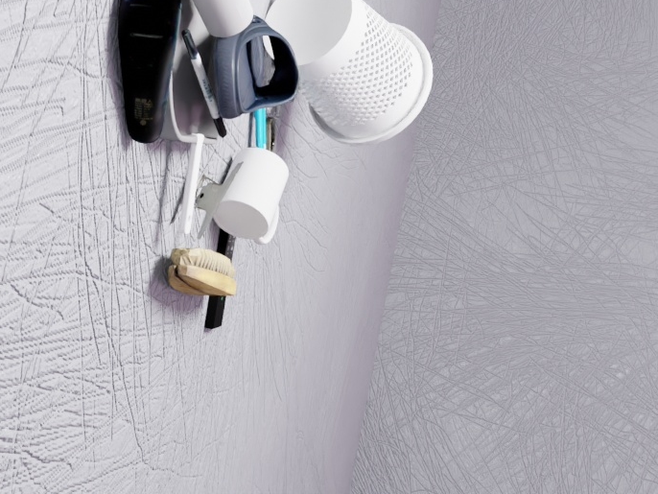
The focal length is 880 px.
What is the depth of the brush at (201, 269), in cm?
100.3
